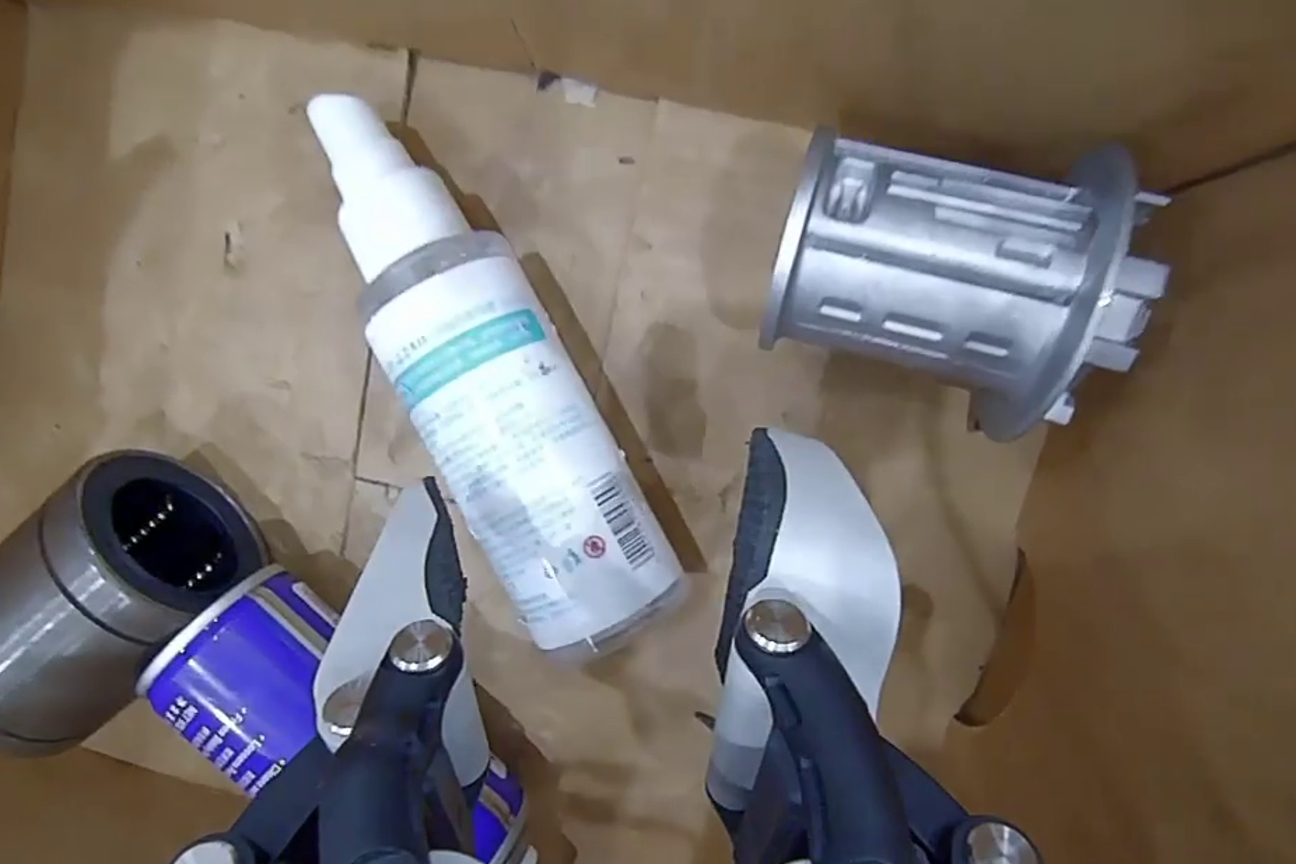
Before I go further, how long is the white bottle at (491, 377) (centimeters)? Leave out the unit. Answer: 13.8
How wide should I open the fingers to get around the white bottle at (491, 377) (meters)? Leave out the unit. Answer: 0.037
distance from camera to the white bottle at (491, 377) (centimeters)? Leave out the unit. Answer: 14.2
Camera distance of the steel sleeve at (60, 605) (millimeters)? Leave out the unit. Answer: 147
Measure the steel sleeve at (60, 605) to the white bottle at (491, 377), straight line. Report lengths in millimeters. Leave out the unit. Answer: 105
